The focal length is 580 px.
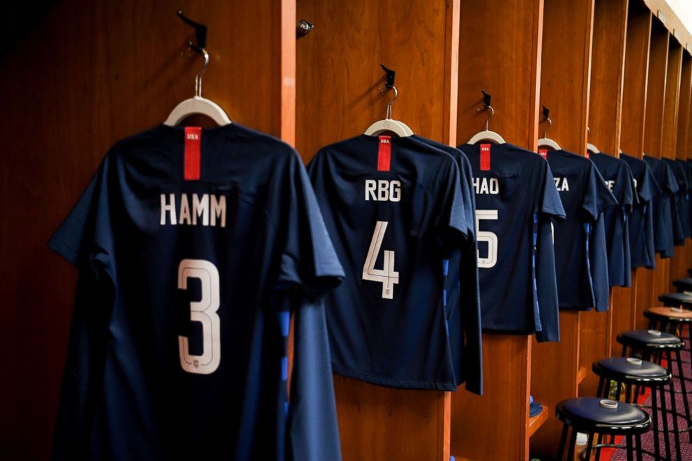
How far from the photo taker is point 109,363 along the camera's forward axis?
1.33 metres

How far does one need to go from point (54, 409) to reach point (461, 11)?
7.79 ft

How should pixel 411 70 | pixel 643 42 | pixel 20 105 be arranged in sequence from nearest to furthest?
pixel 20 105 < pixel 411 70 < pixel 643 42

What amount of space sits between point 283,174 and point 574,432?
1.86 metres

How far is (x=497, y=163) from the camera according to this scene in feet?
8.36

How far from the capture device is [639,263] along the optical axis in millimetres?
4516

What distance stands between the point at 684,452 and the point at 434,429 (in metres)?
2.55

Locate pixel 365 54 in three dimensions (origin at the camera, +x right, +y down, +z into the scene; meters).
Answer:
(0.07, -0.63, 2.07)

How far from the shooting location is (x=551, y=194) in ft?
8.14

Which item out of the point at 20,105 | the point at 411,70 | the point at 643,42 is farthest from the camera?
the point at 643,42

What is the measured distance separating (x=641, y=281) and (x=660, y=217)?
110cm

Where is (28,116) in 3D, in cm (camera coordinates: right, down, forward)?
(-95, -34, 172)

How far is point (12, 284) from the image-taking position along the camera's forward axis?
1.80 meters

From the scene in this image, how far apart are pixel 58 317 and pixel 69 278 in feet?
0.42

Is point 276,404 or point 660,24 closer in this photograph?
point 276,404

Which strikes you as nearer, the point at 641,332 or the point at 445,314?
the point at 445,314

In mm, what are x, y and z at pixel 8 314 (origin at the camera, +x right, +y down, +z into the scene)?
(-1063, 266, 1816)

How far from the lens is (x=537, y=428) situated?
10.6ft

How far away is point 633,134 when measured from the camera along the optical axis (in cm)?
477

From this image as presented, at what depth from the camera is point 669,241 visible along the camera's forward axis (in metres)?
5.09

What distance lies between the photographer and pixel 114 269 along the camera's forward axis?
135 cm

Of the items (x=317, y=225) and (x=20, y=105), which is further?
(x=20, y=105)

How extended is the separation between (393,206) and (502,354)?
1.14m
